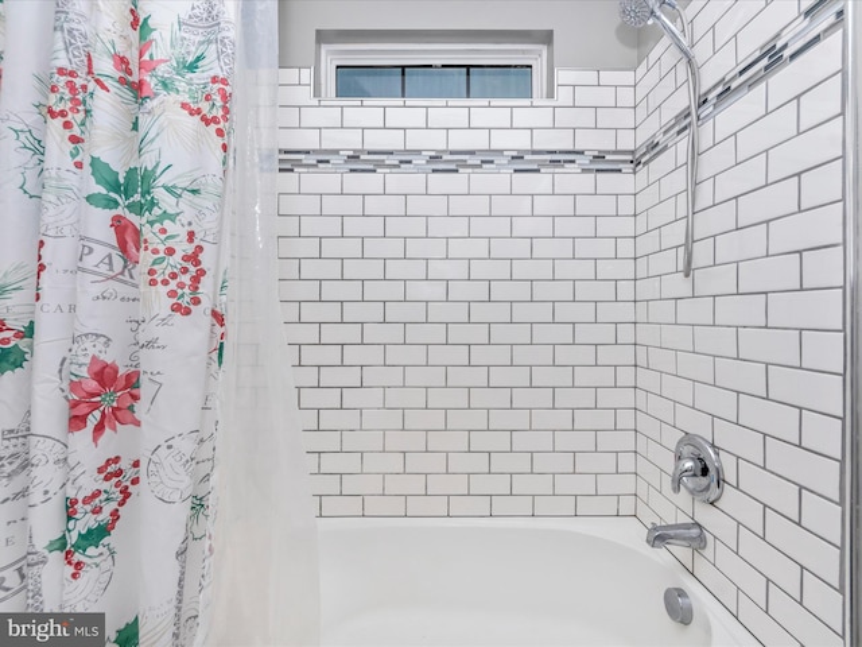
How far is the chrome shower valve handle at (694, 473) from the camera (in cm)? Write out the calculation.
Opposite edges: (698, 435), (698, 501)
Actual span ≈ 16.2 cm
Apparent span = 501 - 435 = 66 px
Focal length ≈ 470 px
Distance from the camera = focal length * actual span / apparent span = 470 * 16.2 / 66 = 115.4 cm
